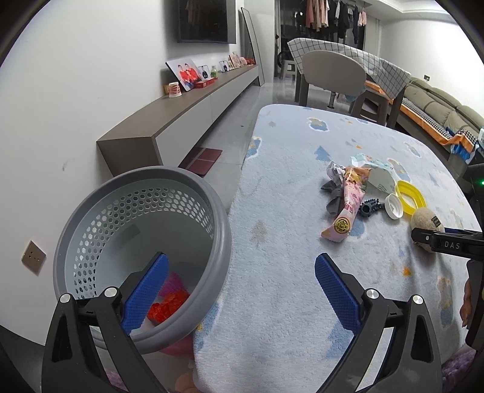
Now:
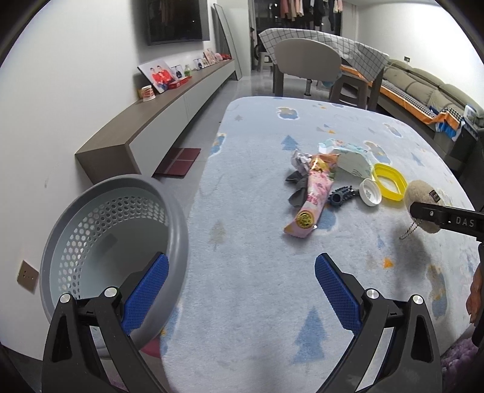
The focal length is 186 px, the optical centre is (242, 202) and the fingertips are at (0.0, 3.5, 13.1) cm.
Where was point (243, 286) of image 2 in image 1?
[284, 284]
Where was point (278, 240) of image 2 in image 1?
[316, 242]
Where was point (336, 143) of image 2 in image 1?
[366, 158]
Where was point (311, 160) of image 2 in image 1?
[345, 171]
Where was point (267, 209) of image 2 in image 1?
[305, 214]
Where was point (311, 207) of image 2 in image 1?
[348, 214]
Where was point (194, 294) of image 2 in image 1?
[235, 290]
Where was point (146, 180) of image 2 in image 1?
[184, 173]
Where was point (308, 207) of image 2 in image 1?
[346, 214]
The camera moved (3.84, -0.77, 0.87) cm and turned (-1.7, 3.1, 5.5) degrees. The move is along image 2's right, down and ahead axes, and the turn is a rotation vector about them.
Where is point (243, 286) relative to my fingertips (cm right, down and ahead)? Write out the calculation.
Same point in image 1: (284, 284)
Lens distortion: too large to triangulate
Estimated depth ≈ 16.2 cm
Right of the camera ≈ 0.1 cm
Down from the camera ≈ 7.9 cm
From the fingertips = (right, down, depth) - fingertips = (0.1, 7.9, 16.2) - (0.0, 3.5, 13.1) = (0.1, 4.4, 3.1) cm
If I closed now, would that point be between the fingertips? no
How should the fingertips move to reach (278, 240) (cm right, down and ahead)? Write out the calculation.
Same point in image 1: (316, 242)
Lens distortion: too large to triangulate
Estimated depth ≈ 19.4 cm
Right of the camera = (x - centre x) · depth / focal length = (278 - 242) · 19.4 / 186 = 3.8 cm
Down from the camera = (y - centre y) · depth / focal length = (240 - 202) · 19.4 / 186 = 4.0 cm
From the fingertips = (right, down, depth) - fingertips = (3.8, 4.0, 19.4) - (0.0, 3.5, 13.1) = (3.8, 0.5, 6.3) cm
If I closed now, would that point be between the fingertips? no
